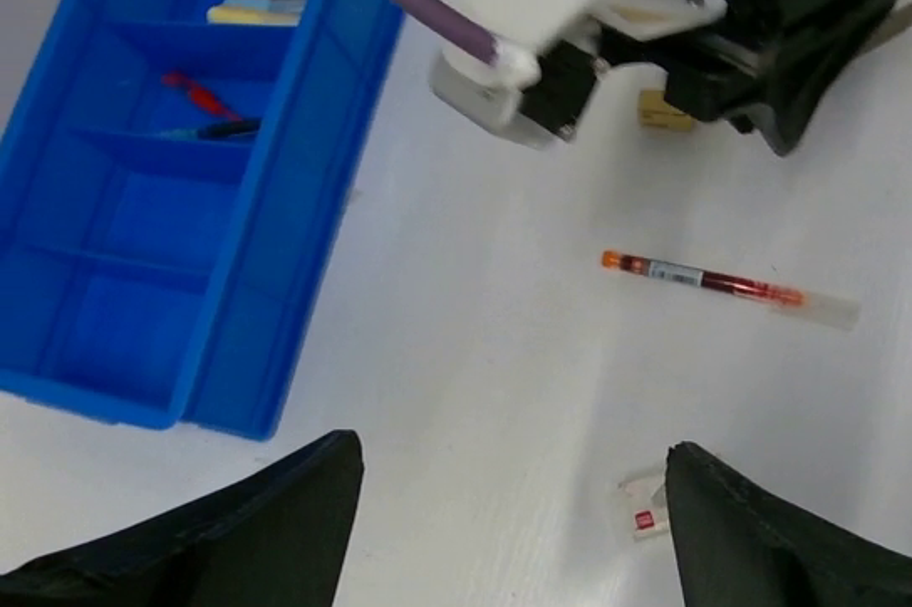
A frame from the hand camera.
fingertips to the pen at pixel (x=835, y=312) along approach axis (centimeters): 17.1
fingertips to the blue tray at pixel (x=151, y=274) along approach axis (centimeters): 23.7
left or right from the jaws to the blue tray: left
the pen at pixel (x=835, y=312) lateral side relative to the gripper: right
